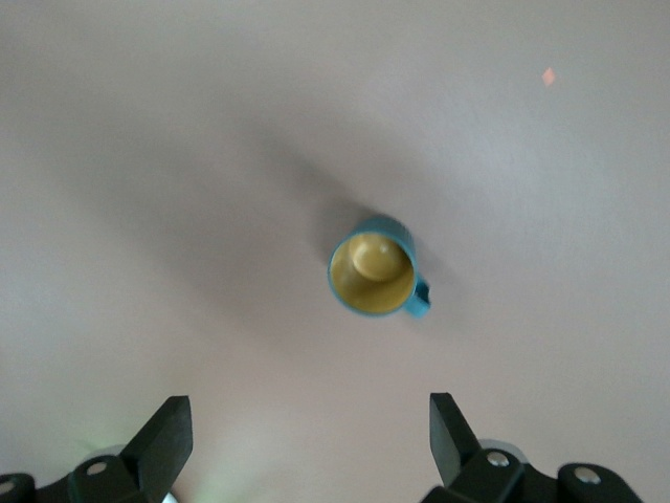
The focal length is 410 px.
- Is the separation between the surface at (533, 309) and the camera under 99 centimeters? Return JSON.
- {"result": true}
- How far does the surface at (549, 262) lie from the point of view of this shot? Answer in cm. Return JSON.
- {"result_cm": 42.5}
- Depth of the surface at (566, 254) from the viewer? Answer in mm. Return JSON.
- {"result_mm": 419}
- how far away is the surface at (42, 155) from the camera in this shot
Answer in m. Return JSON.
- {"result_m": 0.513}
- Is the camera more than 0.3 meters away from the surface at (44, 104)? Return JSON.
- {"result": true}
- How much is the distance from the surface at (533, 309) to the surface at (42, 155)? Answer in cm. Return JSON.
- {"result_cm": 62.5}
